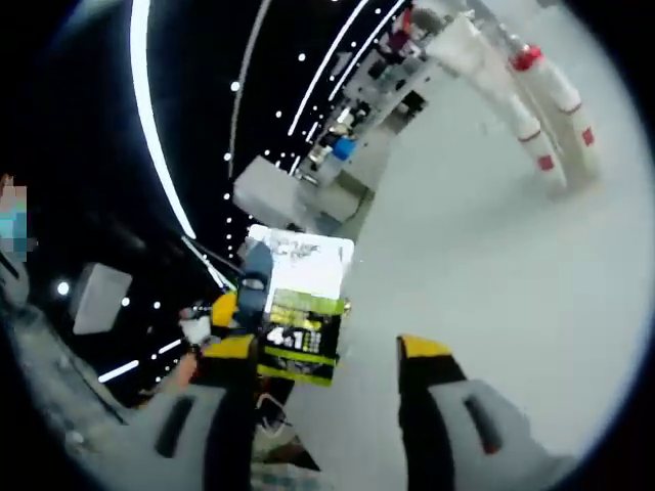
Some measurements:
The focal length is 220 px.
Camera-wise, the point at [386, 158] or the point at [477, 175], which is closer?
A: the point at [386, 158]
B: the point at [477, 175]
Answer:
B
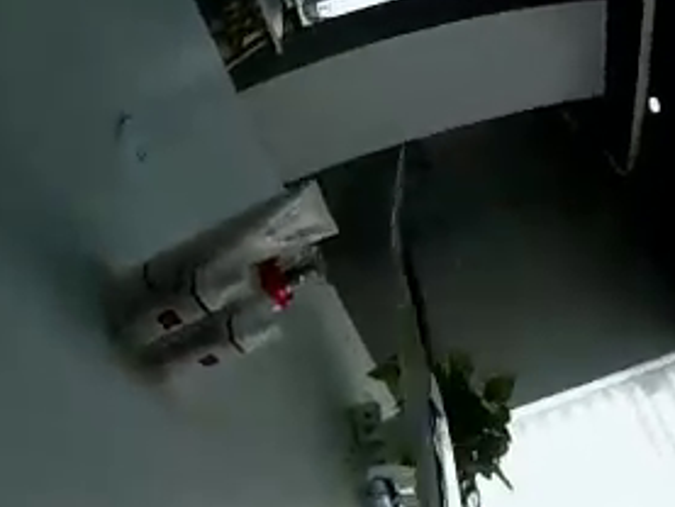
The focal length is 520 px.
Camera-wise, the leafy plant at [473, 420] or the point at [191, 415], which is closer?
A: the leafy plant at [473, 420]
B: the point at [191, 415]
Answer:
B
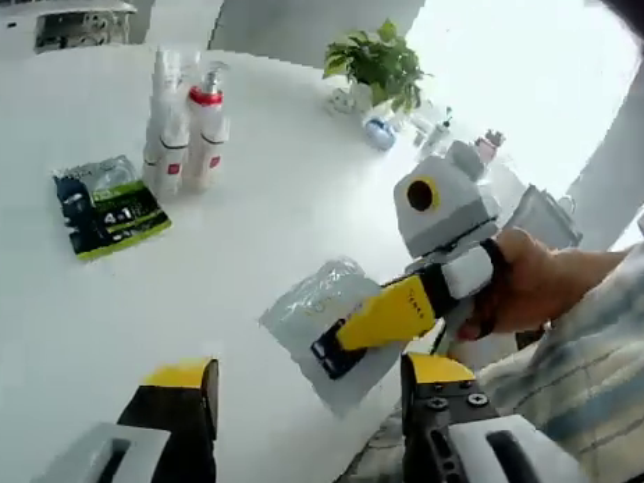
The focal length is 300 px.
Camera-wise, the point at [89, 294] or the green sachet at [110, 208], which is closer?
A: the point at [89, 294]
B: the green sachet at [110, 208]
Answer:
A
